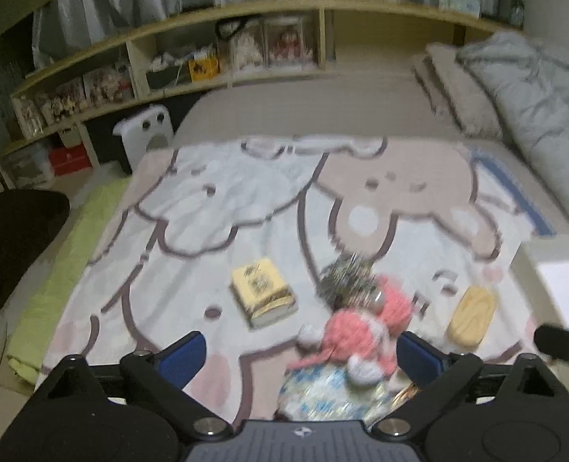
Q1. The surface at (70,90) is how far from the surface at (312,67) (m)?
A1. They're about 1.114 metres apart.

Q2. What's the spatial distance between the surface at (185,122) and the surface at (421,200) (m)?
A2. It's about 0.672 metres.

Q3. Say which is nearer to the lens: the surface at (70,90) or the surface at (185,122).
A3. The surface at (185,122) is nearer.

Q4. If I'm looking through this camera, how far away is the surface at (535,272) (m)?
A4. I'd estimate 0.291 metres.

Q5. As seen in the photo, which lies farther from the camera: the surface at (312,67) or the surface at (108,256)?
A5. The surface at (312,67), I'd say.

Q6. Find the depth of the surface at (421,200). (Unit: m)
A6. The camera is 0.479 metres from the surface at (421,200).

